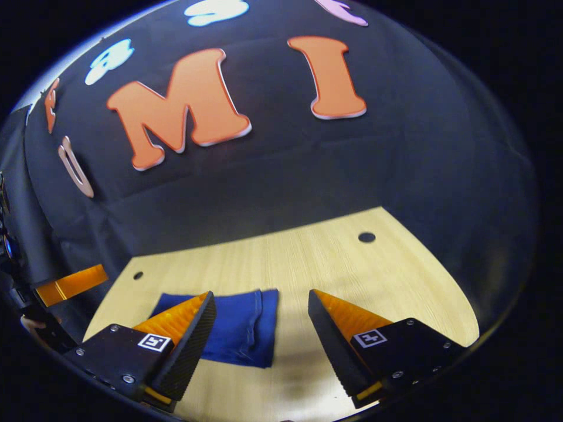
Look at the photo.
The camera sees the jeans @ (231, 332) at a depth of 0.30 metres.
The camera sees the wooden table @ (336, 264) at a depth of 0.45 metres.
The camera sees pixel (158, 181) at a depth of 0.47 metres.
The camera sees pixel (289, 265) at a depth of 0.48 metres.
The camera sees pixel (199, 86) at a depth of 0.34 metres.
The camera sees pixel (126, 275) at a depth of 0.54 metres.
